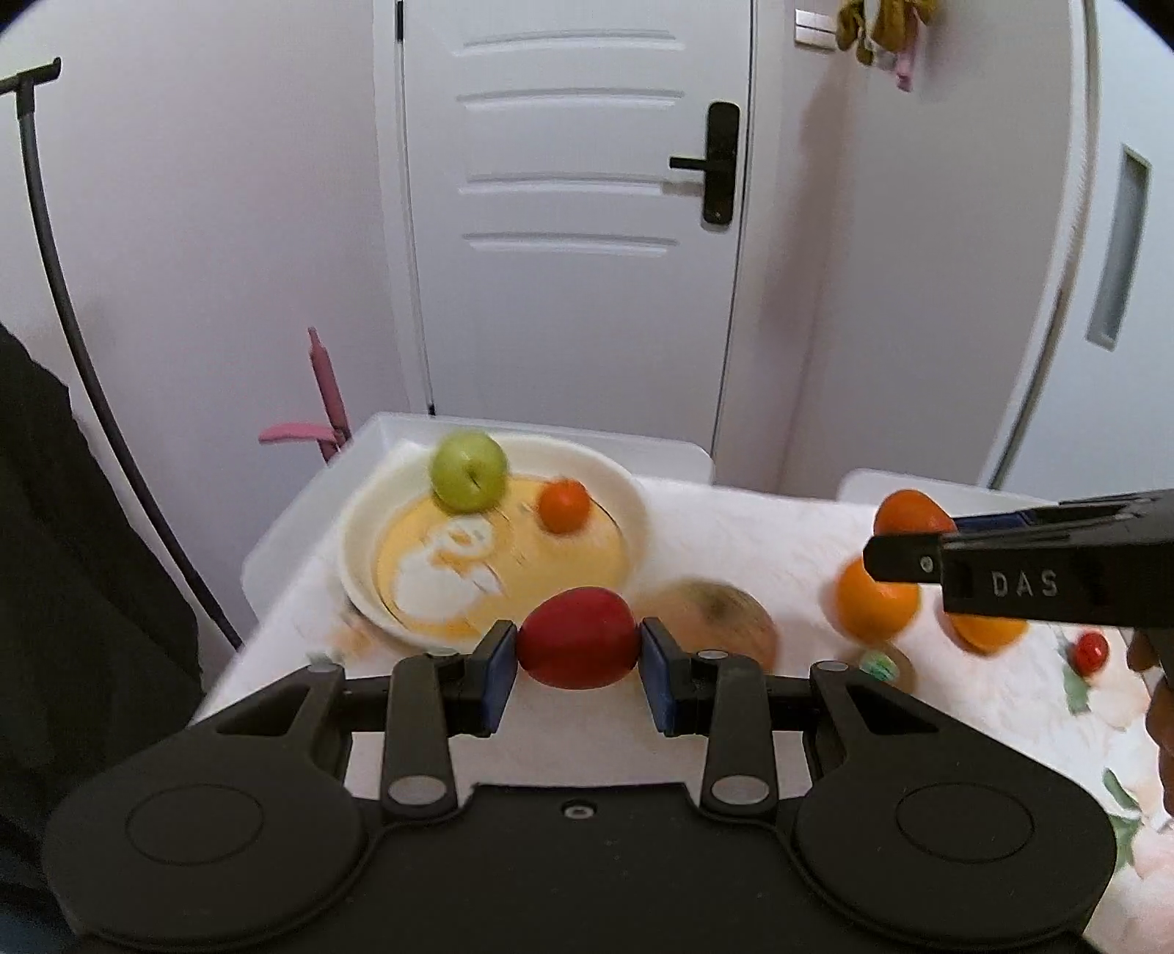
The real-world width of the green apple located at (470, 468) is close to 5 centimeters.
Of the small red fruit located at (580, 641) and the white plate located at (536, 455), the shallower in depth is the small red fruit.
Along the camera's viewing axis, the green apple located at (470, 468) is 35 centimeters out.
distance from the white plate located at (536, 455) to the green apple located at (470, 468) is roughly 6 centimeters
